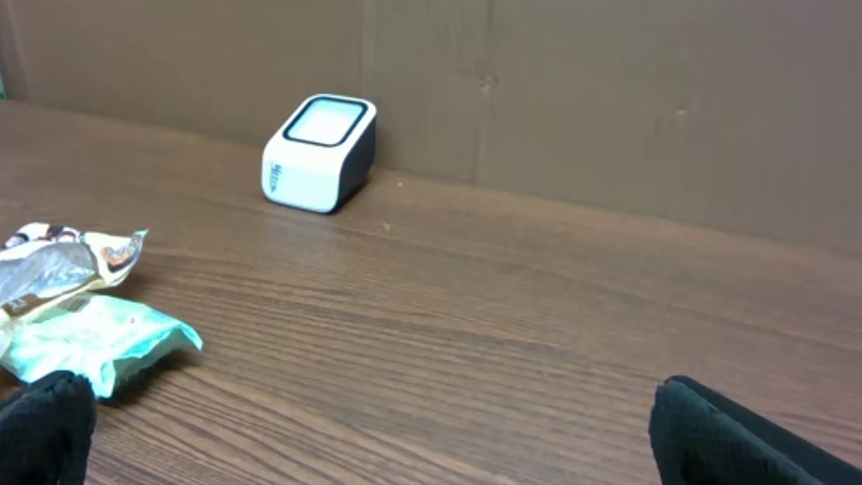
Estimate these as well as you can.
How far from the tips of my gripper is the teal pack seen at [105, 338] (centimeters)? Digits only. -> 30.7
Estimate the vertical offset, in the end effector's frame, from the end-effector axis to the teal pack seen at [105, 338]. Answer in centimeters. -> 15.1 down
